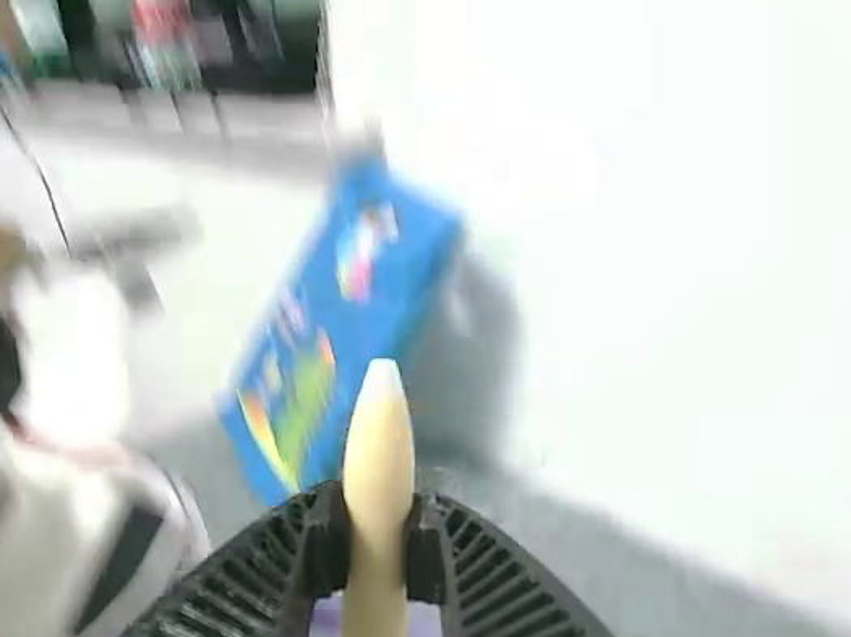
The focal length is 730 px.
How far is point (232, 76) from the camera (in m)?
0.86
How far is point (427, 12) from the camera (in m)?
0.57
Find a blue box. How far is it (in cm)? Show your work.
Location: (342, 337)
Endpoints: (256, 491), (408, 187)
Span in pixels = sqrt((408 - 256)^2 + (491 - 187)^2) = 340 px
Actual span: about 28.3 cm
Distance = focal length * actual span / span in pixels = 730 * 28.3 / 340 = 60.8 cm
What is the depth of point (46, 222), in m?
1.27
